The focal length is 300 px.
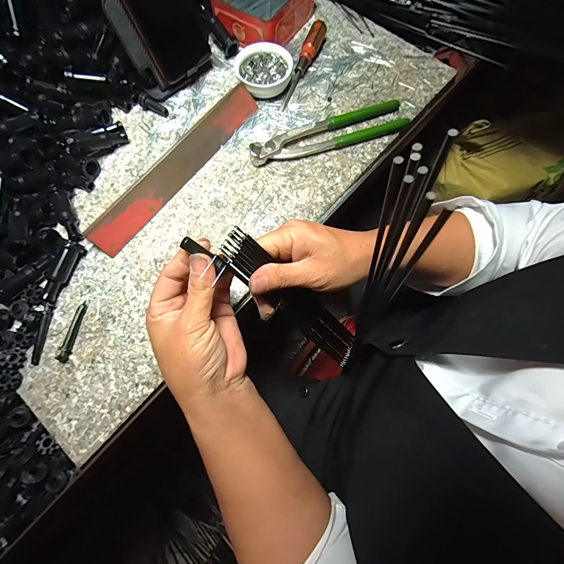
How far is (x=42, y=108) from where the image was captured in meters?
0.365

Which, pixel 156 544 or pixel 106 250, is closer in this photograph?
pixel 106 250

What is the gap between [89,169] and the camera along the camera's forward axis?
14.02 inches

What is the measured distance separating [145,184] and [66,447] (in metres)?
0.274

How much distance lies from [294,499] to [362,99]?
45.5 centimetres

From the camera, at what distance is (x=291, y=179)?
0.365 metres

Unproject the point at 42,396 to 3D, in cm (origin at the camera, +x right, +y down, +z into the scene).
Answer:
(-23.3, 11.1, 29.4)

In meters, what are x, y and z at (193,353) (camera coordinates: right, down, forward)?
(-0.062, 0.050, 0.213)

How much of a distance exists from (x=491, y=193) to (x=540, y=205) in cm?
35.8

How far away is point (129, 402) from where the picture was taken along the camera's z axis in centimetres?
29.1

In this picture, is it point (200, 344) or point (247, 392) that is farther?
point (247, 392)

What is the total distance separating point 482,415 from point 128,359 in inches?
11.90

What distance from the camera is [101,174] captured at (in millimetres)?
370

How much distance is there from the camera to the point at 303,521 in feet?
0.774

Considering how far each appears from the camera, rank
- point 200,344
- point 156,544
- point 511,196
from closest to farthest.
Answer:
point 200,344 → point 511,196 → point 156,544

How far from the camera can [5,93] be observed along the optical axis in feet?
1.143

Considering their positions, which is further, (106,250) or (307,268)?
(106,250)

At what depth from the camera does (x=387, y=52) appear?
42.7 cm

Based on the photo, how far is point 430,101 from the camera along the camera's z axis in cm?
40.3

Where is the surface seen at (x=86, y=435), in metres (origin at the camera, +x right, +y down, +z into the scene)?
(-0.183, 0.144, 0.283)

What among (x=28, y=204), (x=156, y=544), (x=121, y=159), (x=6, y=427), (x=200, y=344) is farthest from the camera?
(x=156, y=544)

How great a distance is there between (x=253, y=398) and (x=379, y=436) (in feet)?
0.327

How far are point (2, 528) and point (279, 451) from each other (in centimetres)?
24.9
